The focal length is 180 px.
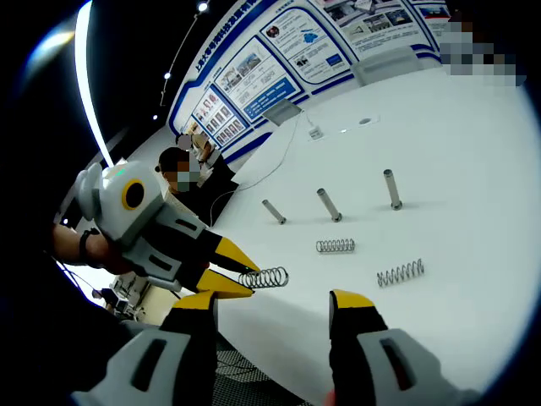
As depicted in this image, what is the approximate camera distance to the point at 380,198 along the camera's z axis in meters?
0.227

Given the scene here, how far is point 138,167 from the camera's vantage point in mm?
121

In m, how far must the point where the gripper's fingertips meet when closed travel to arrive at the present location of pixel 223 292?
0.047

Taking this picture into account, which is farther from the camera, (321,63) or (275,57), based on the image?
(275,57)

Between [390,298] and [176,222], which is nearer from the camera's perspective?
[390,298]

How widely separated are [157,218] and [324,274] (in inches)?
8.10

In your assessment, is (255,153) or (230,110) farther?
(230,110)

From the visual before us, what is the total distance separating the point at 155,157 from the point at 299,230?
15.435 feet

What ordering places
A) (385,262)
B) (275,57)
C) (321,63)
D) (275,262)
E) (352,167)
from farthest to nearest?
1. (275,57)
2. (321,63)
3. (352,167)
4. (275,262)
5. (385,262)

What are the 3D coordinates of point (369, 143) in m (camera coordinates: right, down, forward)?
(0.214, -0.148, 0.338)

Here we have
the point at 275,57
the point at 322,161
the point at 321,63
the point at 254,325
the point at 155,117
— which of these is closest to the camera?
the point at 254,325

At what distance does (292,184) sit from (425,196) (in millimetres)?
304

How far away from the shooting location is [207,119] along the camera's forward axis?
3.099 metres

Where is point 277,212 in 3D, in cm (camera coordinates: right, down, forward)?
(0.7, 0.6, 33.4)

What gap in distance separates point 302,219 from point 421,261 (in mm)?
214

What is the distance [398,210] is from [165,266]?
10.75 inches

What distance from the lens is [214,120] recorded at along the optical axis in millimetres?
3062

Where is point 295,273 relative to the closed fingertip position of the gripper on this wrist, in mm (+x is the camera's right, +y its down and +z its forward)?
(26, 29, 114)

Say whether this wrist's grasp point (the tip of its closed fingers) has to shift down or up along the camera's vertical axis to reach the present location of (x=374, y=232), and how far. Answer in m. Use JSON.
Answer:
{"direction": "up", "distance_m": 0.033}

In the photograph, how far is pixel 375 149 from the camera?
310mm

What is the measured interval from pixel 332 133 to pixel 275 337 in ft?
1.787

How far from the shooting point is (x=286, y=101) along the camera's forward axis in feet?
5.333

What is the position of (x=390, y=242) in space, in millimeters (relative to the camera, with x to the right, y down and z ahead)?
(136, 38, 175)

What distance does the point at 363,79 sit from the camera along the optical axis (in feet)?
2.358

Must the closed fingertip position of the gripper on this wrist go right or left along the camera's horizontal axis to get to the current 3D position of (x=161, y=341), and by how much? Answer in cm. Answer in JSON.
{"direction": "left", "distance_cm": 5.1}

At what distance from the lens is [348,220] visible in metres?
0.243

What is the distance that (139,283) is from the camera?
3123 mm
